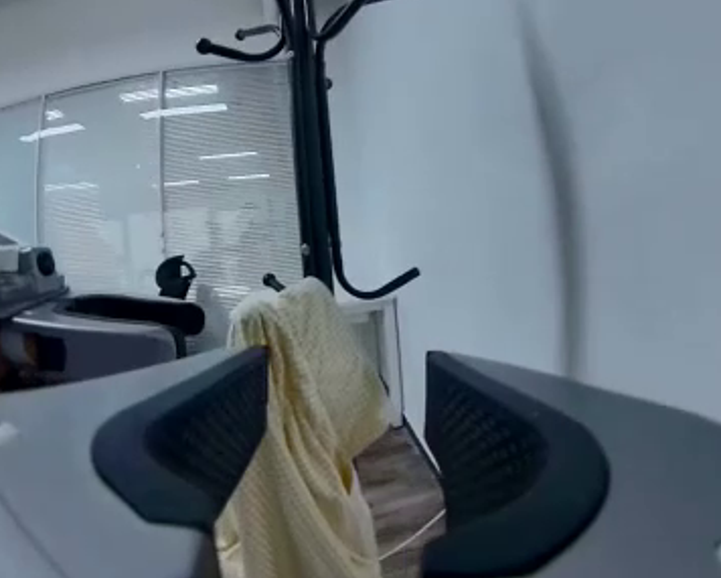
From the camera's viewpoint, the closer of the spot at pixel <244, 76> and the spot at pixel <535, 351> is the spot at pixel <535, 351>.
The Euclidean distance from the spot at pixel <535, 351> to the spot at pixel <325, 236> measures 20 inches.
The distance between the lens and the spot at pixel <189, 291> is 79 inches.
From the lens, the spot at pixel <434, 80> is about 30 inches away.
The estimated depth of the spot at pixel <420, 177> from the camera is 40 inches.
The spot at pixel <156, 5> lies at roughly 57 inches from the camera.
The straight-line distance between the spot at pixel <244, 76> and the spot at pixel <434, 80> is 67 inches.
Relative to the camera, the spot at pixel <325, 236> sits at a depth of 15 inches.
